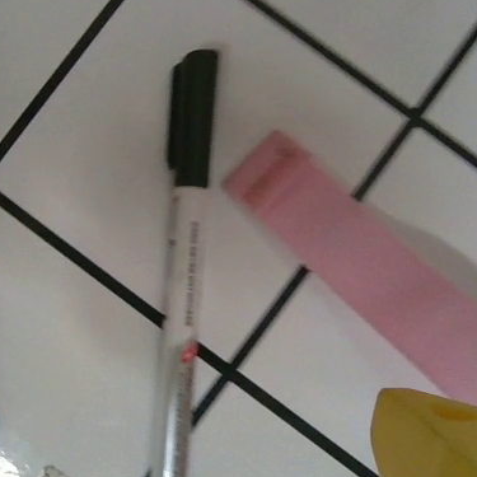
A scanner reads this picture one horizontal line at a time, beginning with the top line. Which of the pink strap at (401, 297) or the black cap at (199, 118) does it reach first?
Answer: the black cap
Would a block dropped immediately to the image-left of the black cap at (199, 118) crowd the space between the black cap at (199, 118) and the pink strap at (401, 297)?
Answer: no
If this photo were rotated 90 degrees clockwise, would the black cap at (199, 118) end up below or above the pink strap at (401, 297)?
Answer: above
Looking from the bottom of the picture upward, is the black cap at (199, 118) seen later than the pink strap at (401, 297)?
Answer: yes
